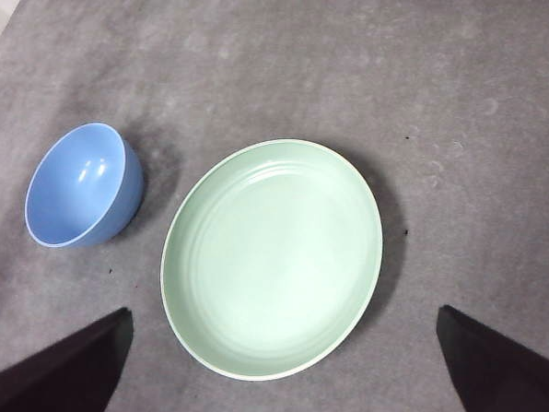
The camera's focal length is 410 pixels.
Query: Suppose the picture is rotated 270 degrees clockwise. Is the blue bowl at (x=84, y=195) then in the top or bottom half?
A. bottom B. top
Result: A. bottom
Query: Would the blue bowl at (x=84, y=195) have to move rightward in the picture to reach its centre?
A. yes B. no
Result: A. yes
